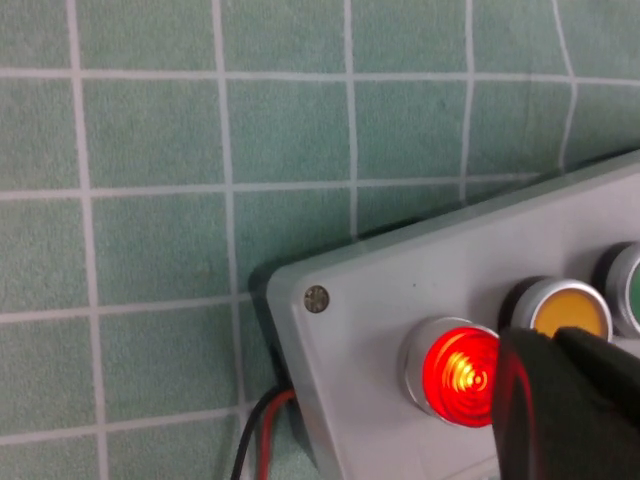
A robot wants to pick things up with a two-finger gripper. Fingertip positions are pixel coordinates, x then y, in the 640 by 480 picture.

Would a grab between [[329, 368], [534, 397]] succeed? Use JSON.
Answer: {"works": true}

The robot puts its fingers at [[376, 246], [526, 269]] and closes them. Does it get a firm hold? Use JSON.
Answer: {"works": false, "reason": "misses"}

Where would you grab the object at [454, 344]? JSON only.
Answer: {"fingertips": [[369, 358], [503, 373]]}

